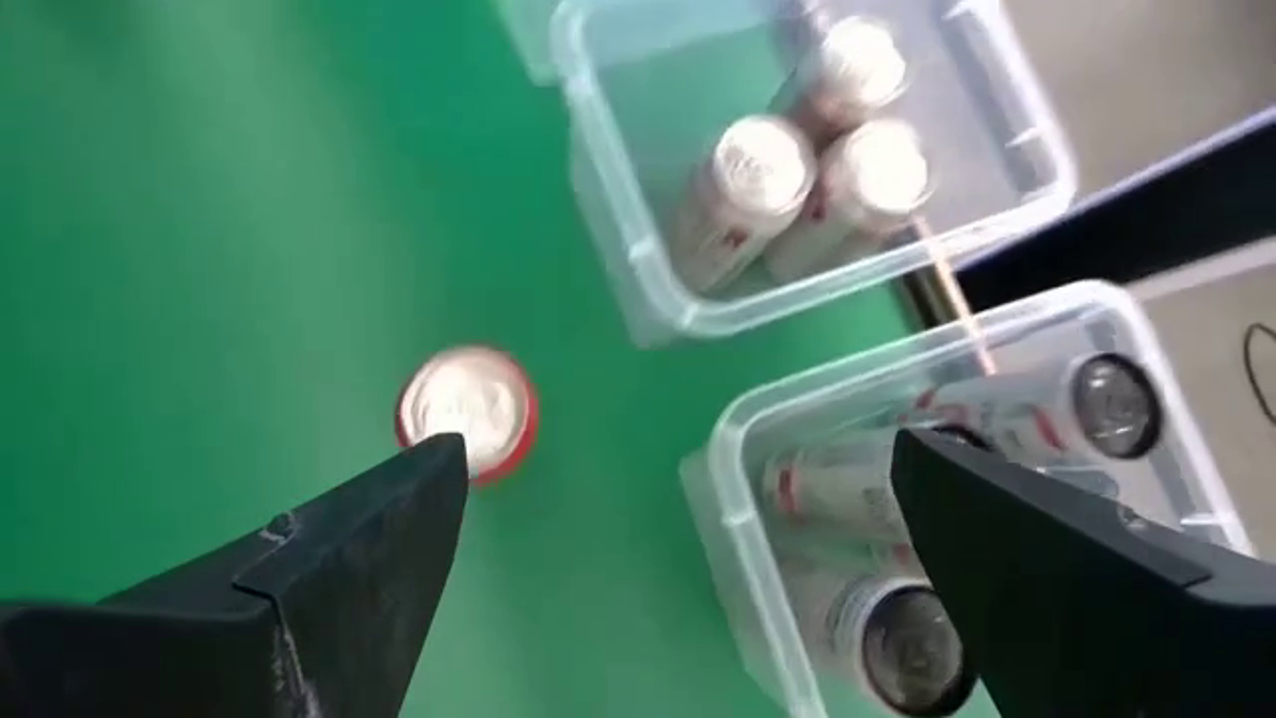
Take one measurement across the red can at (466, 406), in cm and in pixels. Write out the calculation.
True span ≈ 6.0 cm
Edge pixels: (412, 378), (532, 440)
Span in the image = √((532 - 412)² + (440 - 378)²) = 135 px
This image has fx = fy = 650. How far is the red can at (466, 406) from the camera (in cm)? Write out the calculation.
Distance from the camera = focal length · true span / span in the image = 650 · 6.0 / 135 = 28.9 cm
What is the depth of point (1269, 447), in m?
1.632
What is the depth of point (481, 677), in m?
0.382
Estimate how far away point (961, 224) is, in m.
0.413
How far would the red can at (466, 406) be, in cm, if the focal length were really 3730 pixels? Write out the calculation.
Distance from the camera = focal length · true span / span in the image = 3730 · 6.0 / 135 = 165.8 cm
